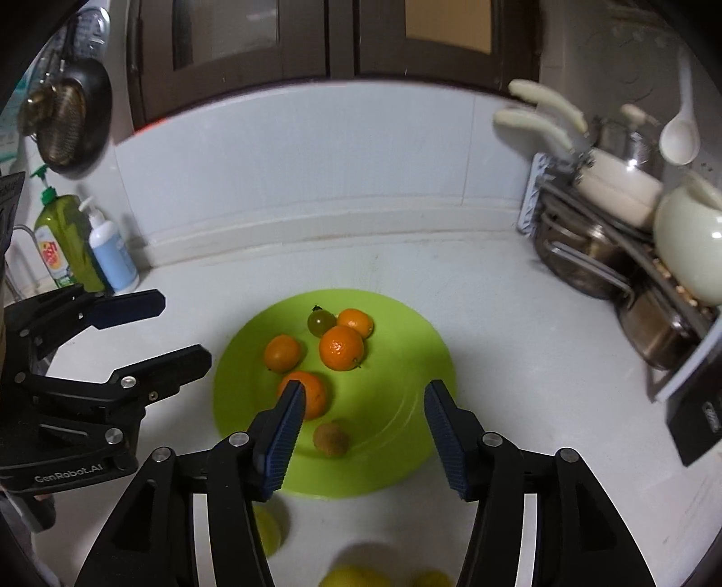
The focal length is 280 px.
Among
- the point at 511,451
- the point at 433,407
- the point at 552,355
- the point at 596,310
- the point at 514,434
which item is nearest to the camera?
the point at 511,451

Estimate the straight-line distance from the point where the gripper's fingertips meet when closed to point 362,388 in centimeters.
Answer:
11.8

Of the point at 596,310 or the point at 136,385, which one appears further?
the point at 596,310

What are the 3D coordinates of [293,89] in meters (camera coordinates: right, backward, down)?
(-0.097, -0.282, -0.303)

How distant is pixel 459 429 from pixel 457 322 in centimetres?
24.0

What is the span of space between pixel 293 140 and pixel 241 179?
10.0 cm

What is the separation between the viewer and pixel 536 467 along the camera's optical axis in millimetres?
65

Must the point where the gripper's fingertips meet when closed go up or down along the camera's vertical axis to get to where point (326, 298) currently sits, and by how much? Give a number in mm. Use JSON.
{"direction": "up", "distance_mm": 51}

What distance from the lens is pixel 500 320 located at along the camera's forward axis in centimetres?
30.7

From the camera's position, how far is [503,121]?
0.315m

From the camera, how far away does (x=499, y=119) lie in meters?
0.316

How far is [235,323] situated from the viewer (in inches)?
12.17

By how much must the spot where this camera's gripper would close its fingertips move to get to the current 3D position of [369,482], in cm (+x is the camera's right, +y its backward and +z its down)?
(0.2, -4.2, 8.5)

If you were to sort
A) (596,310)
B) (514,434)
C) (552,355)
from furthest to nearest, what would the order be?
(596,310) → (552,355) → (514,434)

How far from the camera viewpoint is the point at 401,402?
0.230m

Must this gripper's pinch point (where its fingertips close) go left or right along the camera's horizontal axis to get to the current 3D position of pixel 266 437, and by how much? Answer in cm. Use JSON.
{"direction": "left", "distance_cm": 3.2}

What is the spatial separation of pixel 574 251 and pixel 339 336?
0.340m

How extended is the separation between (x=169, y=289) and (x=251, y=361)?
0.238 m

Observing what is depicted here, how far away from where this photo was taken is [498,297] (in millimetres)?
338

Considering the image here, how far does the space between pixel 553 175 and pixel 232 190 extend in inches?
21.16

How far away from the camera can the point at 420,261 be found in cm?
39.4

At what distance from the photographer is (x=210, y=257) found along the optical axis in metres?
0.420

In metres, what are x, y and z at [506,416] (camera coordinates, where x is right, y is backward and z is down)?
(0.130, -0.220, 0.097)

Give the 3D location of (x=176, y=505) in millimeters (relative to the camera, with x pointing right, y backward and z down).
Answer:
(-51, -48, 53)

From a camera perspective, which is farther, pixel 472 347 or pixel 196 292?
pixel 196 292

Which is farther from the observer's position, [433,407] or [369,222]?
[369,222]

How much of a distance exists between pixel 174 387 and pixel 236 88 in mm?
456
